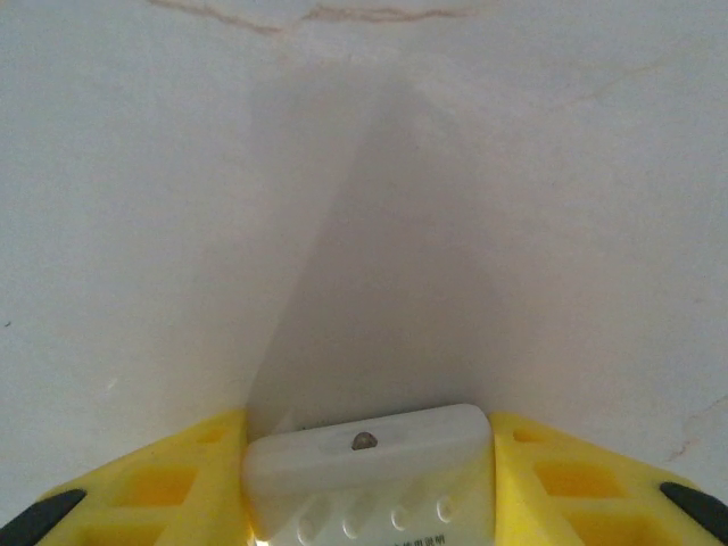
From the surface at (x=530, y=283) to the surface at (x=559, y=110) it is 32 mm.
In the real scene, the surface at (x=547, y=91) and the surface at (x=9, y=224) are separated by 97 mm, point to point.
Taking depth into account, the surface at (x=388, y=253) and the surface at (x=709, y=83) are 65 mm apart.
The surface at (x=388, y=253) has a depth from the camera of 84 mm.
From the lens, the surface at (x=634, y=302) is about 91 mm away.
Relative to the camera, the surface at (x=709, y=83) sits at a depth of 79 mm.
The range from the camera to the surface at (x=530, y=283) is 88 mm.
